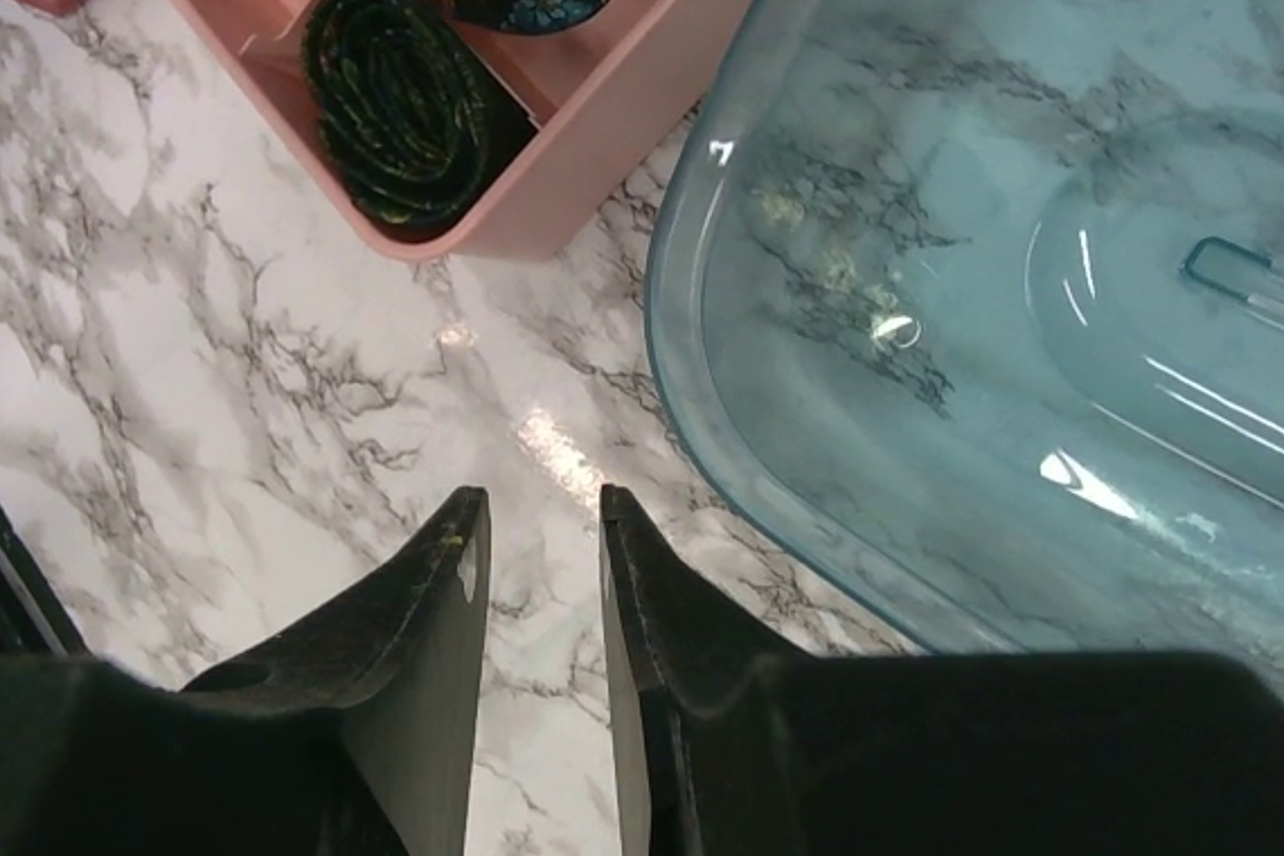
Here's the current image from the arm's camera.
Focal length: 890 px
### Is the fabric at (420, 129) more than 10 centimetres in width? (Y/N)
N

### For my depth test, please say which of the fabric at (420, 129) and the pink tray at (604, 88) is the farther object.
fabric

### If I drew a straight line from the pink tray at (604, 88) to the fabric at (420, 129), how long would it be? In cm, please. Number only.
8.4

